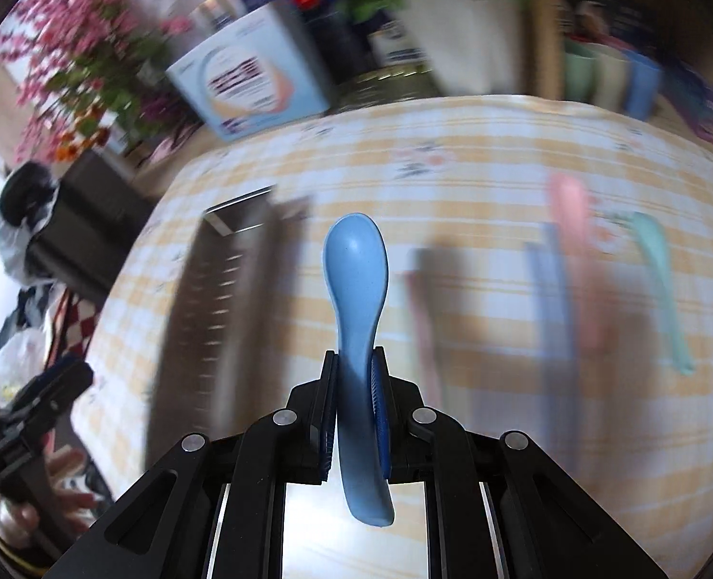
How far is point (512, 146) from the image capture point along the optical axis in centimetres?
25.1

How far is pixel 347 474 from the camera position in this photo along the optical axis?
0.094 meters

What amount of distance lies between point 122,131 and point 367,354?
1247 millimetres

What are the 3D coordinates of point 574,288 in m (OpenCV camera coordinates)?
(0.155, -0.001, 0.170)

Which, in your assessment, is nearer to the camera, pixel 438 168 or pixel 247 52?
pixel 438 168

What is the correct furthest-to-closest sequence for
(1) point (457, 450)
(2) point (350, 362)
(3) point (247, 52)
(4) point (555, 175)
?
(3) point (247, 52)
(4) point (555, 175)
(2) point (350, 362)
(1) point (457, 450)

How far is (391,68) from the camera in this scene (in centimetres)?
48.3

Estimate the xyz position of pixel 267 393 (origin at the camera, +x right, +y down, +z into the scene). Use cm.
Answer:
(-6.9, 8.1, 21.3)

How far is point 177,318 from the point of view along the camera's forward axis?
0.241m

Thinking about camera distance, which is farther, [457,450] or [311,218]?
[311,218]

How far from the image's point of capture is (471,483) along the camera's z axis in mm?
53

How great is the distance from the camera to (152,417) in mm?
190

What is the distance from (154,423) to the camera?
0.189 metres

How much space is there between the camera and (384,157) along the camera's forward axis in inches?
11.82

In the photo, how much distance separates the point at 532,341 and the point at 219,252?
31.8 centimetres

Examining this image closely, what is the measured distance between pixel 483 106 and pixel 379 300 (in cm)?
31.0

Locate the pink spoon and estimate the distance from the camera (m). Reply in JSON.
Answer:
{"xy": [574, 240], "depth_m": 0.182}

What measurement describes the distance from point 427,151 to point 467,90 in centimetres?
13.8

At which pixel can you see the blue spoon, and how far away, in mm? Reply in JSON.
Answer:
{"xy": [357, 279], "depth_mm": 141}

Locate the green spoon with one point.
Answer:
(660, 279)
